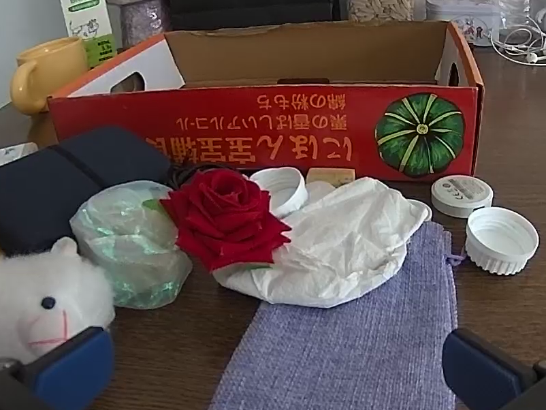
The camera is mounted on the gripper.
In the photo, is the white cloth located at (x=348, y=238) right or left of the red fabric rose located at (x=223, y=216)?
right
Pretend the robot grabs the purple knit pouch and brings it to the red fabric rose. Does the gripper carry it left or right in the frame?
left
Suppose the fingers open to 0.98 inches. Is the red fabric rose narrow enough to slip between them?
No
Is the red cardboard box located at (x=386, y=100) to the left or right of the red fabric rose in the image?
right
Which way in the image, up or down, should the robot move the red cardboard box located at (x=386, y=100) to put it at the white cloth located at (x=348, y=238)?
down
